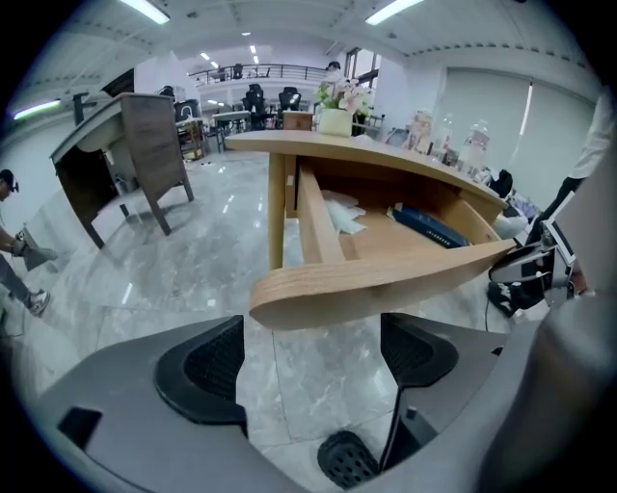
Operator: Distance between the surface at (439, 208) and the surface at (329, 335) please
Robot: Going straight from the surface at (439, 208) to the surface at (329, 335) covers 448 mm.
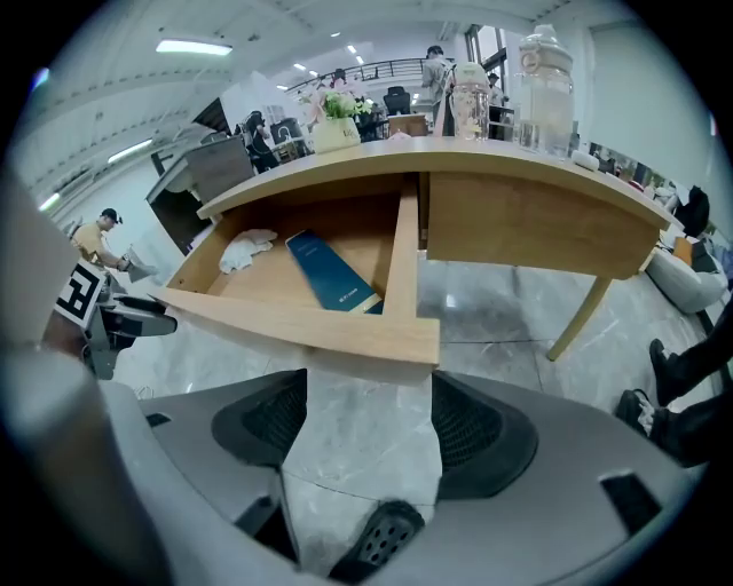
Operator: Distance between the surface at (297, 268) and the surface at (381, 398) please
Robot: Going straight from the surface at (297, 268) to the surface at (381, 398) covers 356 mm.
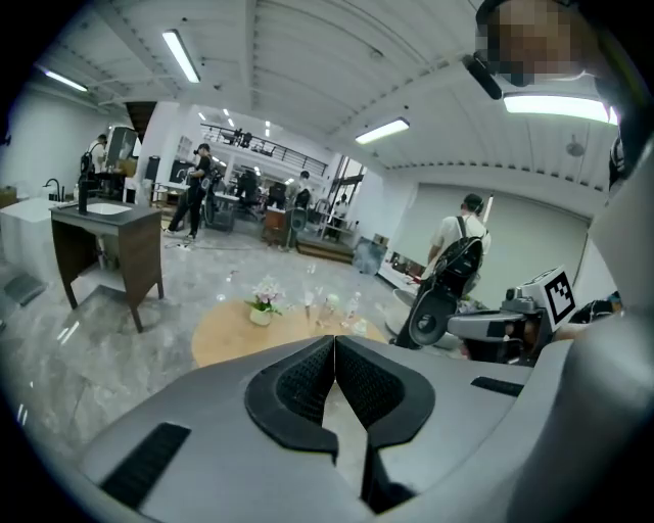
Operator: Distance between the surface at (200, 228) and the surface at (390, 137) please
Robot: Going straight from the surface at (200, 228) to the surface at (390, 137) covers 4266 mm.
